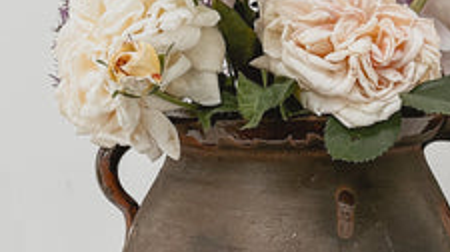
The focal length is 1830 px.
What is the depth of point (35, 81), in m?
1.274
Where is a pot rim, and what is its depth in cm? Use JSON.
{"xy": [291, 133], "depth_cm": 97.9}
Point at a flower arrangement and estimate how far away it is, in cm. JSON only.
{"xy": [303, 13], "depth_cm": 92.5}
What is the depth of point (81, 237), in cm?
130.0
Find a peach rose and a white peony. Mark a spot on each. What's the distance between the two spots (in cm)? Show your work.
Peach rose: at (347, 47), depth ≈ 91.2 cm
White peony: at (135, 51), depth ≈ 91.3 cm
Difference in the image plane ≈ 10.5 cm
Depth difference = 91.3 - 91.2 = 0.1 cm
Distance = sqrt(difference in the image plane^2 + depth difference^2) = sqrt(10.5^2 + 0.1^2) = 10.5 cm
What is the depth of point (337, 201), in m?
0.984
